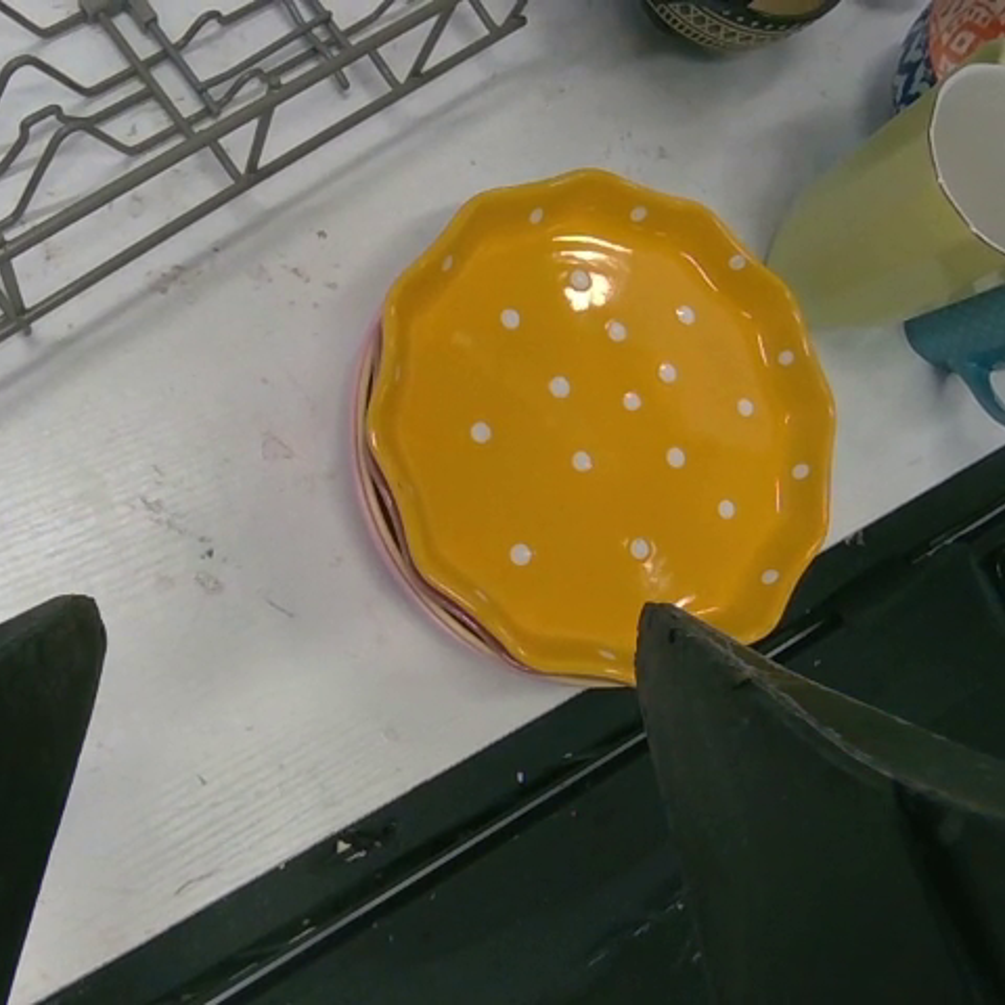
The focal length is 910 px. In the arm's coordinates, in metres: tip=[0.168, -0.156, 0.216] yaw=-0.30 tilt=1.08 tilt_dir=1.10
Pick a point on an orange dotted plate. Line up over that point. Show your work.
Orange dotted plate: at (601, 417)
Where the gripper would land: (221, 646)
Error right in the image ~ 0.137 m
Error up in the image ~ 0.088 m
Image right, in the arm's axes = (cos(yaw), sin(yaw)) = (cos(-0.30), sin(-0.30)) = (0.955, -0.296)
Image up, in the arm's axes = (-sin(yaw), cos(yaw)) = (0.296, 0.955)
Move = error right * image right + error up * image up = 0.137 * (0.955, -0.296) + 0.088 * (0.296, 0.955) = (0.157, 0.043) m
Goal = tip + move = (0.168, -0.156) + (0.157, 0.043) = (0.325, -0.113) m
Length of the move = sqrt(0.157**2 + 0.043**2) = 0.163 m
Lined up before moving (within 0.02 m)? 0.163 >= 0.02, so no
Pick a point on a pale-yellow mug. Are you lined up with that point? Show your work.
Pale-yellow mug: at (959, 199)
Where the gripper would land: (221, 646)
Error right in the image ~ 0.276 m
Error up in the image ~ 0.178 m
Image right, in the arm's axes = (cos(yaw), sin(yaw)) = (cos(-0.30), sin(-0.30)) = (0.955, -0.296)
Image up, in the arm's axes = (-sin(yaw), cos(yaw)) = (0.296, 0.955)
Move = error right * image right + error up * image up = 0.276 * (0.955, -0.296) + 0.178 * (0.296, 0.955) = (0.316, 0.088) m
Goal = tip + move = (0.168, -0.156) + (0.316, 0.088) = (0.484, -0.068) m
Length of the move = sqrt(0.316**2 + 0.088**2) = 0.328 m
Lined up (within 0.02 m)? 0.328 >= 0.02, so no
